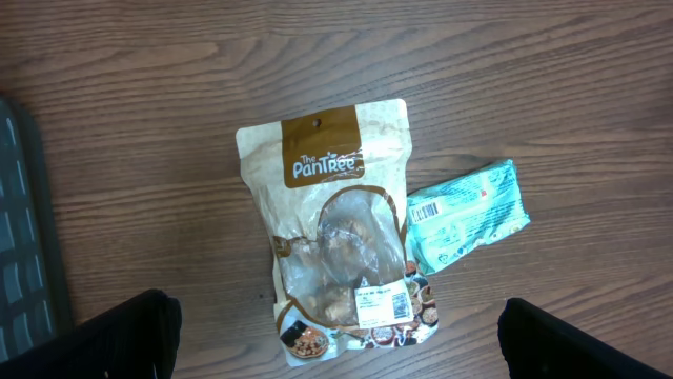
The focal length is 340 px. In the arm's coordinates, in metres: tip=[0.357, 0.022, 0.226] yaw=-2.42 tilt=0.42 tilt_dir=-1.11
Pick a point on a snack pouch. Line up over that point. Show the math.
Snack pouch: at (337, 232)
Going straight down, the gripper lands at: (310, 218)
Error right in the image ~ 0.023 m
Error up in the image ~ -0.013 m
Image right, in the arm's axes = (cos(yaw), sin(yaw)) = (cos(-2.42), sin(-2.42)) = (-0.751, -0.661)
Image up, in the arm's axes = (-sin(yaw), cos(yaw)) = (0.661, -0.751)
Move = error right * image right + error up * image up = 0.023 * (-0.751, -0.661) + (-0.013) * (0.661, -0.751) = (-0.026, -0.005) m
Target = tip + move = (0.357, 0.022) + (-0.026, -0.005) = (0.331, 0.017) m
Length of the move = sqrt((-0.026)**2 + (-0.005)**2) = 0.026 m
Lined up to begin with (within 0.02 m)? 0.026 >= 0.02, so no
